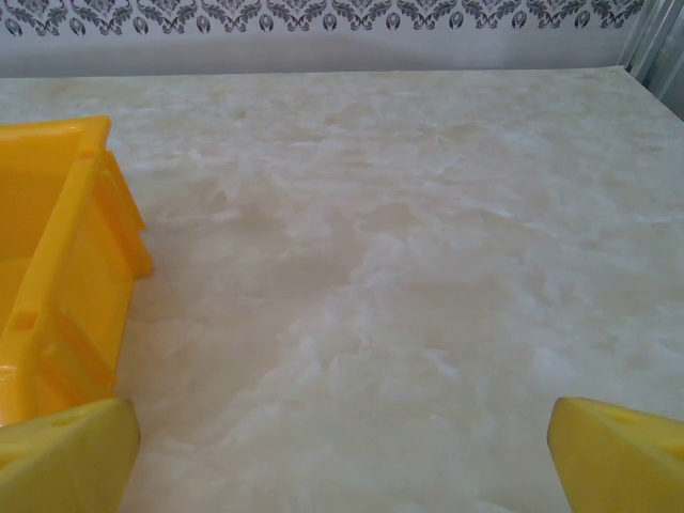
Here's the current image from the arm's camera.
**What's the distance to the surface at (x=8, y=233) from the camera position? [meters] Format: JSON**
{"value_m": 0.228}

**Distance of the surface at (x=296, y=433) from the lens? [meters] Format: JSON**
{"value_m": 0.174}

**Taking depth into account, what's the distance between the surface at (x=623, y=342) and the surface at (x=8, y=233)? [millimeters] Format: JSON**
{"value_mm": 326}

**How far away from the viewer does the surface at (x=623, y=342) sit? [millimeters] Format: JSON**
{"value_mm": 202}

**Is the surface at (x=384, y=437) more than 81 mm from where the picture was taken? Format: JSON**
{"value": true}

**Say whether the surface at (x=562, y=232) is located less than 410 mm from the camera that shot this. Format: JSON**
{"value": true}

